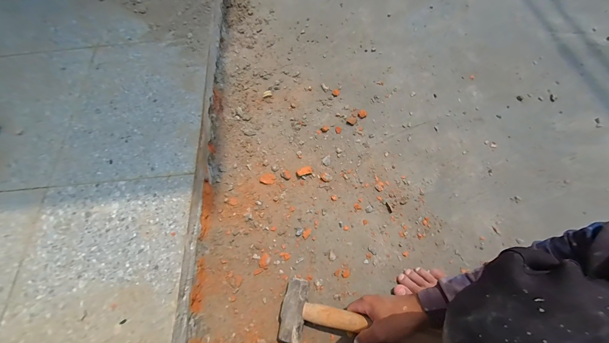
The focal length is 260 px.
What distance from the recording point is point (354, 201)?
1.889 feet

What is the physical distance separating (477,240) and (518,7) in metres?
0.83

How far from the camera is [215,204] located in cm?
58.1

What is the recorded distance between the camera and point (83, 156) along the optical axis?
552mm

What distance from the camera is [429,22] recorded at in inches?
32.23

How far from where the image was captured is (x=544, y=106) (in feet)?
2.28

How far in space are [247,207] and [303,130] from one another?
23.8cm

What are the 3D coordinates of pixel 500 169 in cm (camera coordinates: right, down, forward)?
(46.5, -0.6, 61.3)

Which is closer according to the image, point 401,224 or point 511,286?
point 511,286

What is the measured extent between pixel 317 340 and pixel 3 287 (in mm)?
554

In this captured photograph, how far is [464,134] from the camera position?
0.65m

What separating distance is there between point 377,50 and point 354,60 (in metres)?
0.08

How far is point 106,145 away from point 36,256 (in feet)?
0.77

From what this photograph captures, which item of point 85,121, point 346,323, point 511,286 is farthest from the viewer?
point 85,121

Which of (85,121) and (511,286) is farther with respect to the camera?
(85,121)

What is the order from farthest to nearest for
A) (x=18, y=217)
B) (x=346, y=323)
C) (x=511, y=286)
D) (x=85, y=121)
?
(x=85, y=121) → (x=18, y=217) → (x=346, y=323) → (x=511, y=286)

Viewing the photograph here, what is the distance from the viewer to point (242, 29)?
822mm

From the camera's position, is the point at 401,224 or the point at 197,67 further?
the point at 197,67

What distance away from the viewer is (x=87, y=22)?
2.404 feet

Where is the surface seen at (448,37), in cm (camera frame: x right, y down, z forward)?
(45.1, -41.8, 80.7)

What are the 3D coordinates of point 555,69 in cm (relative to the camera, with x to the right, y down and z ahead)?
(72.8, -29.4, 74.8)

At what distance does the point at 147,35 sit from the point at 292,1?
47.1 cm

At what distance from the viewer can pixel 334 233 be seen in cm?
54.8
